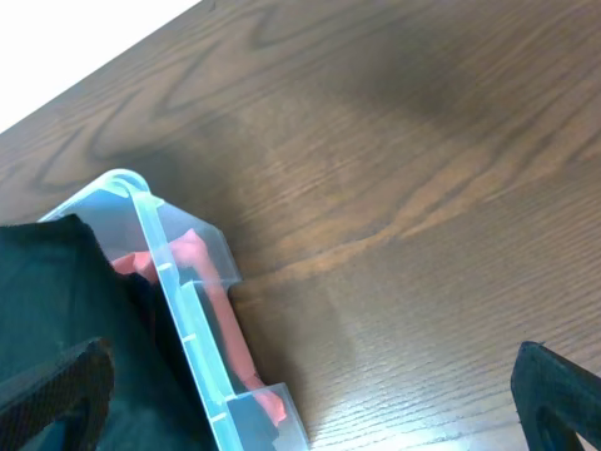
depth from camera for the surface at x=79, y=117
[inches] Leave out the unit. 20.2
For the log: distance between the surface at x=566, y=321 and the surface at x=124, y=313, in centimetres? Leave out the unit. 32.6
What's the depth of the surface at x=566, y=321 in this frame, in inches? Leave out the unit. 11.8
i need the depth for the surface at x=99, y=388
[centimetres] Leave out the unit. 9.1
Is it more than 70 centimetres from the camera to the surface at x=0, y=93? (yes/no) No.
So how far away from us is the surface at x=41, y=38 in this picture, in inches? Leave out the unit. 18.1
